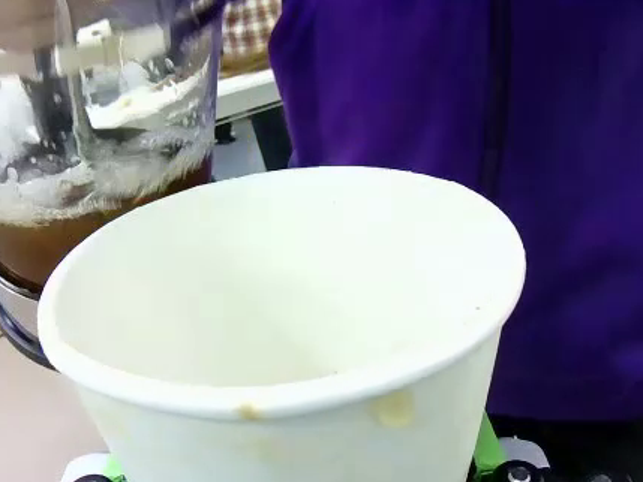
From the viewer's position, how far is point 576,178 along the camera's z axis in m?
0.228

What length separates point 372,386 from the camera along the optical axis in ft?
0.212

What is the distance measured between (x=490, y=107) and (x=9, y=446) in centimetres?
35.9

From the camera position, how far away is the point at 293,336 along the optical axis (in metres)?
0.145

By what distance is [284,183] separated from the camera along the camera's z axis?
0.141 m

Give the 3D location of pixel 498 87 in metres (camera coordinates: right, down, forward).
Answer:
(0.079, -0.068, 0.229)

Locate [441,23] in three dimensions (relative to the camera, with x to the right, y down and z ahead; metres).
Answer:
(0.056, -0.099, 0.233)

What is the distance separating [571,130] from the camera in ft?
0.723

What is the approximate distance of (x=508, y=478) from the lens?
0.097m

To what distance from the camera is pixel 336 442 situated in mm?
68

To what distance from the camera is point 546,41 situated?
0.687ft

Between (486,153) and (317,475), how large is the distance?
204 mm

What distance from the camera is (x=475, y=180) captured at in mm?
254

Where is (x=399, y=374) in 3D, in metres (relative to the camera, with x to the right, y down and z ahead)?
(0.010, 0.016, 0.066)
